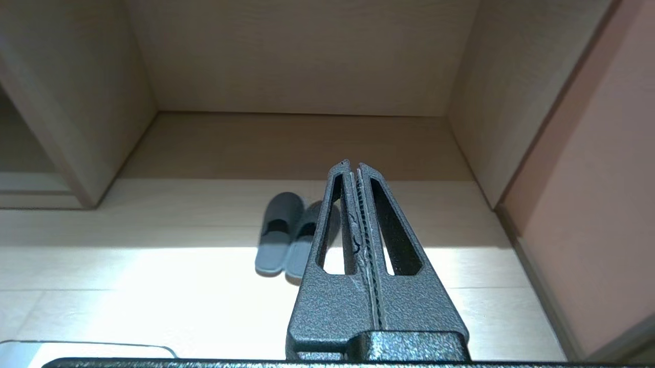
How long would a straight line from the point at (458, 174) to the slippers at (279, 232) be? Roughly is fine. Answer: 63 cm
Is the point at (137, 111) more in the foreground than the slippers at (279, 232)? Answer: no
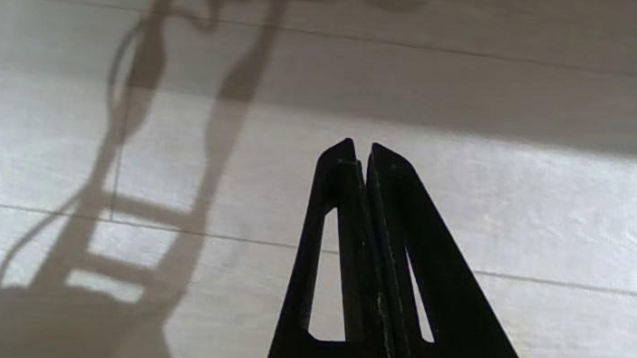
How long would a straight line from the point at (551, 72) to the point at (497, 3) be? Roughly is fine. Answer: 8 cm
